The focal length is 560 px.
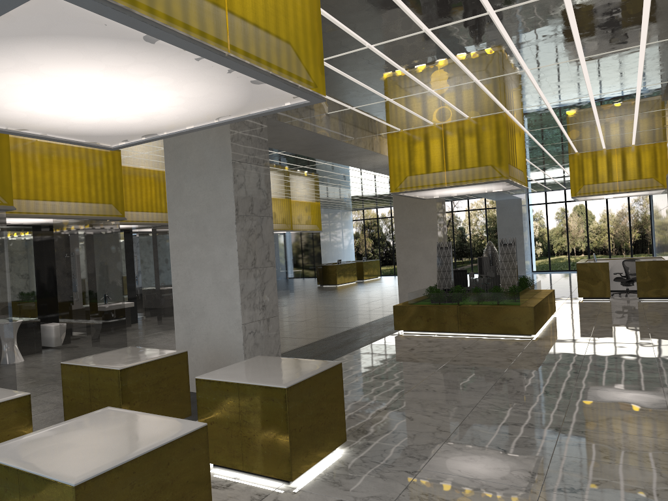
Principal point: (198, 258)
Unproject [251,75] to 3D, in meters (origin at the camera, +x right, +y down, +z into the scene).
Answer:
(0.44, -1.52, 4.63)

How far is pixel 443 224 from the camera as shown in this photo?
21.8 m

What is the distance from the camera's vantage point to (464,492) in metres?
5.88

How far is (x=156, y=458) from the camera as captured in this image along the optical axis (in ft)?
14.6

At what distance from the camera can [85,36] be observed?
3687 millimetres

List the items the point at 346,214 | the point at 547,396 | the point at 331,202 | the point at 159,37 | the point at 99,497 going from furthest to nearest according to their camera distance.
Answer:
the point at 346,214
the point at 331,202
the point at 547,396
the point at 99,497
the point at 159,37

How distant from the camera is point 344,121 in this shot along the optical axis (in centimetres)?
1436

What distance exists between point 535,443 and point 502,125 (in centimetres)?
997

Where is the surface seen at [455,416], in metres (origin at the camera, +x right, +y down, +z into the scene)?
(3.89, 2.39, 8.44)

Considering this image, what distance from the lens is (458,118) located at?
48.4 ft

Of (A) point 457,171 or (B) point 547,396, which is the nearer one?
(B) point 547,396

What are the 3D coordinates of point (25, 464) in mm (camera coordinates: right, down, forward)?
(-1320, 1558, 4215)

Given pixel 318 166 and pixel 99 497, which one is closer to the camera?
pixel 99 497

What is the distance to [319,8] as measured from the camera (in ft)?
18.2

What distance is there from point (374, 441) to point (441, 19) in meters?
6.12

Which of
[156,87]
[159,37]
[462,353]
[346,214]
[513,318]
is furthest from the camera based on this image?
[346,214]

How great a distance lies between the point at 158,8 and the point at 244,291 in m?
7.13

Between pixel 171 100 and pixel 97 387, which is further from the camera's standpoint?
pixel 97 387

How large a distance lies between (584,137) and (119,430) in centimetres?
2029

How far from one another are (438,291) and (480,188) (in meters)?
3.22

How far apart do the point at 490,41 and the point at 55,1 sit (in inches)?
334

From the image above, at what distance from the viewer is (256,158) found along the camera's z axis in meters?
10.8

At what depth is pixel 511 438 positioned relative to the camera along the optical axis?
7.37 metres
